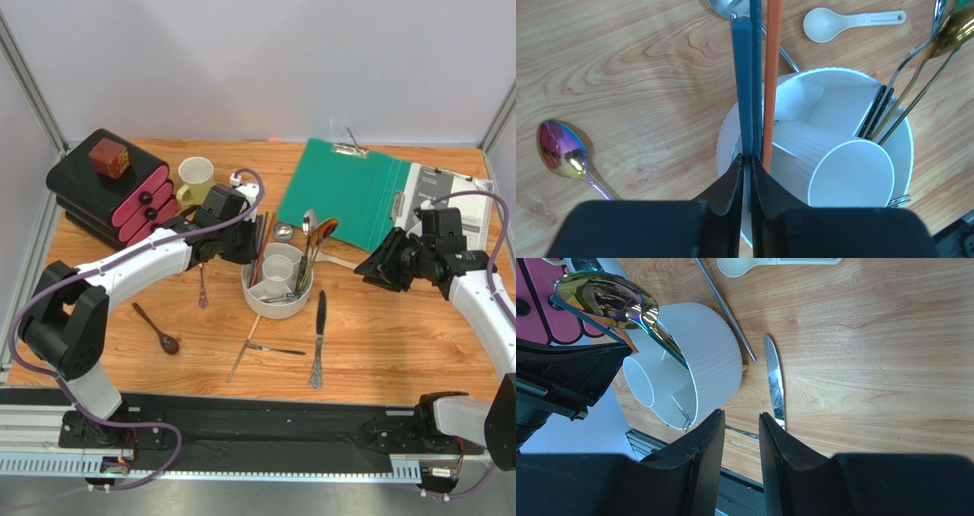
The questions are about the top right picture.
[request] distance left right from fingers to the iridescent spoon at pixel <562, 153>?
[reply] 16.0cm to the left
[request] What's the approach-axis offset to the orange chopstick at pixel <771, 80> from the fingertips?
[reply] 0.9cm
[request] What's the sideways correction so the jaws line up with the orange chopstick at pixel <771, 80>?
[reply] 1.2cm to the right
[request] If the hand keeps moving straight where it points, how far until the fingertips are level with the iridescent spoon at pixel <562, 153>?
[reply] 3.0cm
